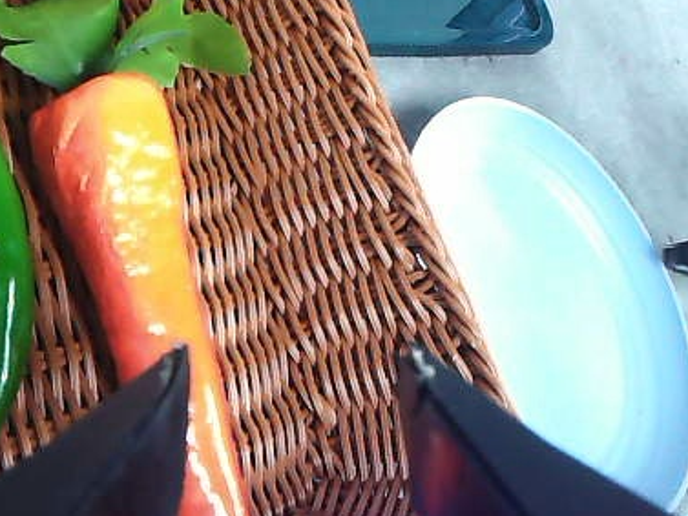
Measured from the camera, the closer of the surface at (137, 4) and the surface at (163, 505) is the surface at (163, 505).
Of the surface at (517, 464) and the surface at (442, 35), the one sitting further away is the surface at (442, 35).
From the surface at (137, 4) to the surface at (145, 318) it is 11.8 cm.
